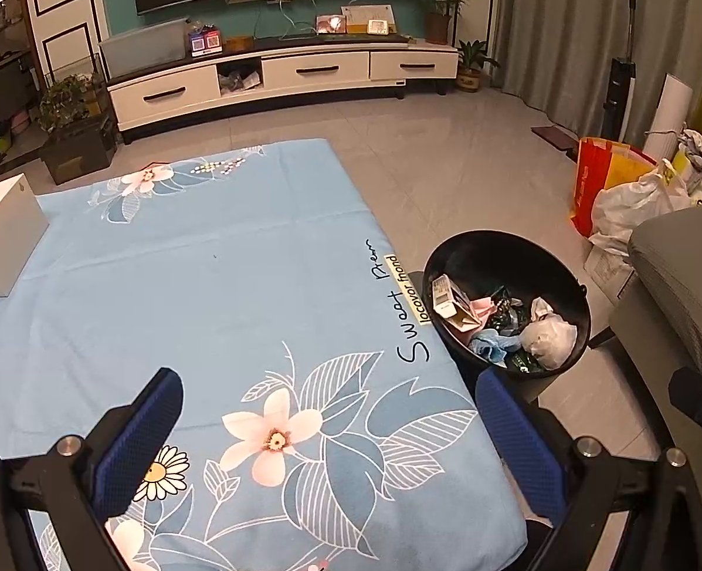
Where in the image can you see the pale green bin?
not in view

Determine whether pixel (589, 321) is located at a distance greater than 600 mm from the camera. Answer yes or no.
no

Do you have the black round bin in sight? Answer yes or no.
yes

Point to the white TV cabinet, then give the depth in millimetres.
(283, 75), 1669 mm

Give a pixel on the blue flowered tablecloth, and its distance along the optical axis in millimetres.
(202, 303), 388 mm

